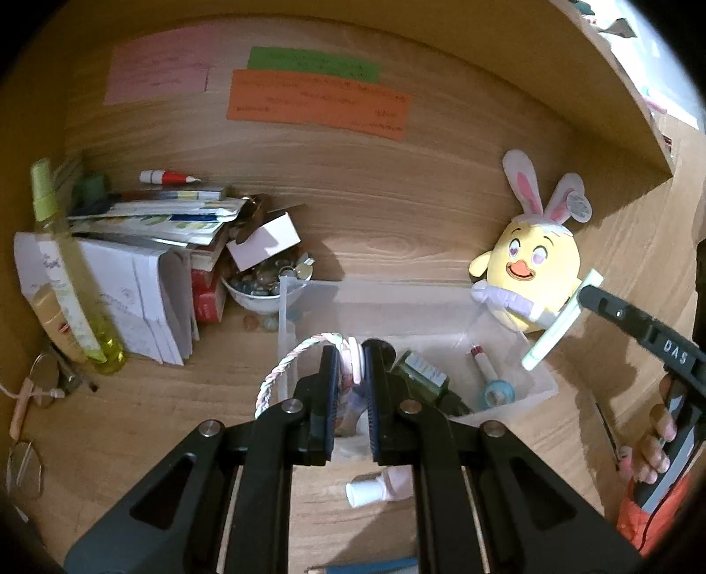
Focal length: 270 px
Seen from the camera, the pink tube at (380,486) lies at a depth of 17 cm.
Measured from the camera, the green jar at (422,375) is 23 cm away.
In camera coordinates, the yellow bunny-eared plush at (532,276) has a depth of 32 cm.
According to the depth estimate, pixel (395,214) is 36 cm from the camera.
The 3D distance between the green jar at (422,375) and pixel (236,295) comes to 20 cm.
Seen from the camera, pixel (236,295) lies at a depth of 27 cm.
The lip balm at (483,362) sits 30 cm from the camera.
